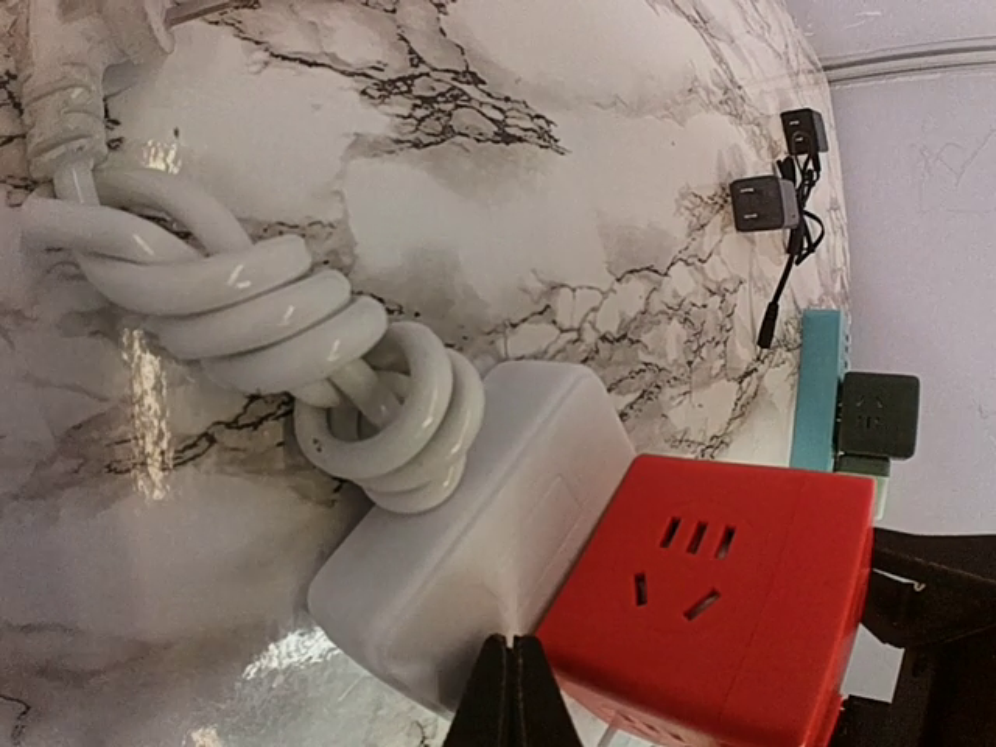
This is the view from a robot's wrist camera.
the white power strip near [413, 592] left/right of gripper:
Left
TCP line-up move for the red plug near [701, 626]:
3 centimetres right; 1 centimetre up
the red plug near [701, 626] observed depth:
8 centimetres
